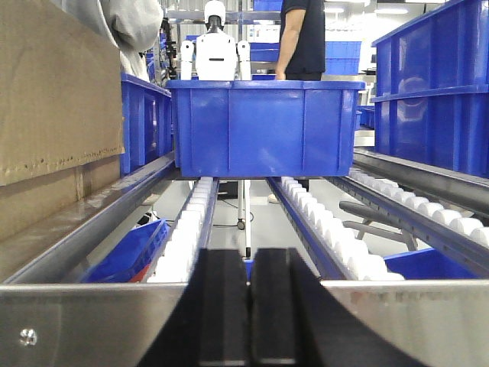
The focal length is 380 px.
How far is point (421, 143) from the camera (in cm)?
79.5
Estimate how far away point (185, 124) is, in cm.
68.5
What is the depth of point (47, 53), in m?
0.342
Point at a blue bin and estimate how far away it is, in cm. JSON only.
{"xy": [264, 127], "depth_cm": 67.9}
